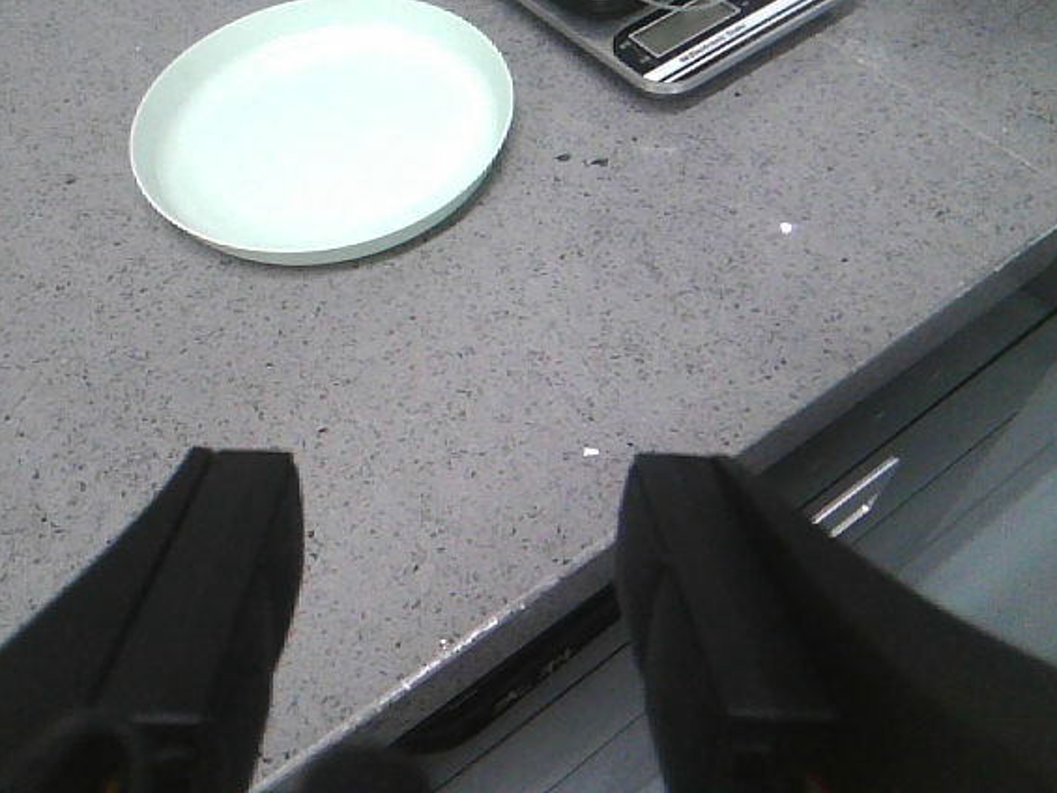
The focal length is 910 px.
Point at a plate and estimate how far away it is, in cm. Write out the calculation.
Location: (332, 124)
Edge pixels: (131, 159), (514, 100)
Apparent size = √((514 - 131)² + (159 - 100)²) = 388 px
Real size ≈ 18.0 cm
Distance from the camera = focal length × real size / apparent size = 910 × 18.0 / 388 = 42.2 cm
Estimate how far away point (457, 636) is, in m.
0.300
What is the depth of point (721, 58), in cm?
43.6
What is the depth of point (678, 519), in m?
0.099
